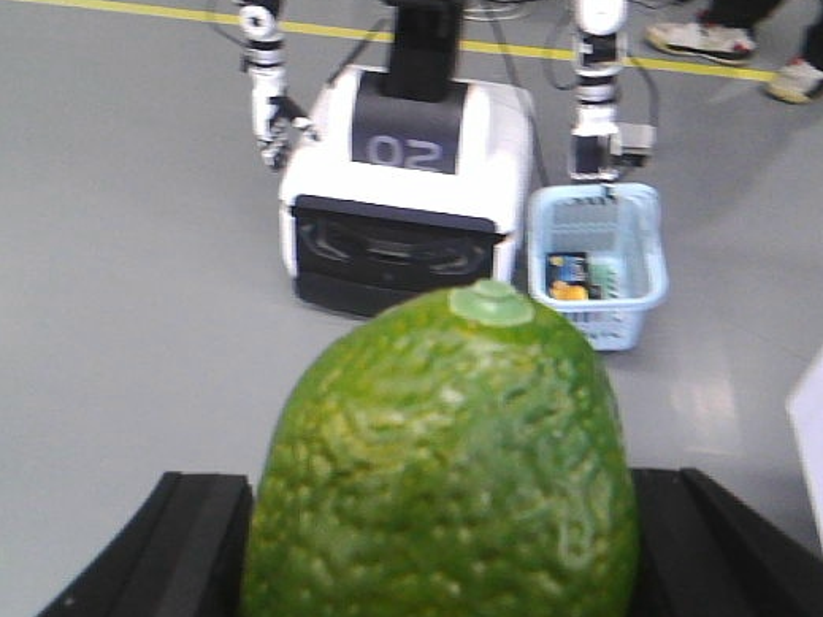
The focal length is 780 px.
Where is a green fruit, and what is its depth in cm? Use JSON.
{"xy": [441, 551], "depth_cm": 9.4}
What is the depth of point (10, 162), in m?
1.968
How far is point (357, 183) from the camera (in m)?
1.490
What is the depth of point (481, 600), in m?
0.095
